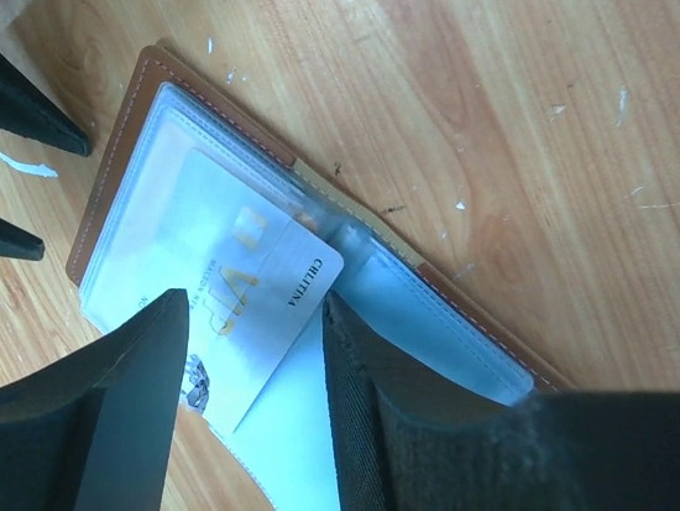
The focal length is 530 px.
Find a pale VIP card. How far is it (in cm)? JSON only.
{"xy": [256, 269], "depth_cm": 15.2}
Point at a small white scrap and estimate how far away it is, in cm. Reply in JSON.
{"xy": [38, 170], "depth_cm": 20.5}
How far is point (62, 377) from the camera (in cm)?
8.4
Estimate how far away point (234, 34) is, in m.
0.15
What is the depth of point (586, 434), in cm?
3.2
